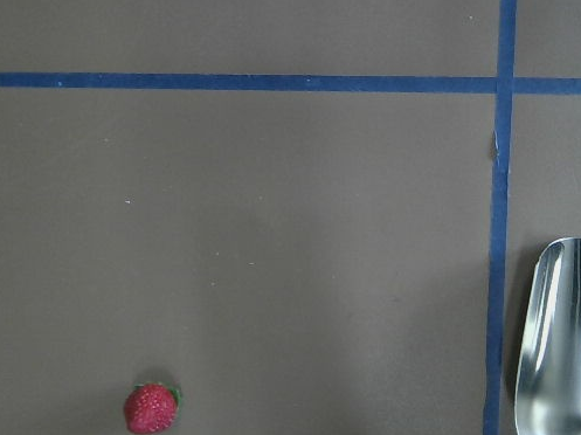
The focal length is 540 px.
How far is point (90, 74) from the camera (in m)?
0.352
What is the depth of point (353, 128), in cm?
34.3
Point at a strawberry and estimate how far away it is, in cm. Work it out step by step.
Position in the image: (150, 409)
Edge pixels: (124, 409), (177, 409)
Size in pixels = 177 - 124 = 53 px
Actual size ≈ 3.2 cm
Distance = focal length * actual size / size in pixels = 540 * 3.2 / 53 = 32.6 cm
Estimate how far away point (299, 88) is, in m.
0.344
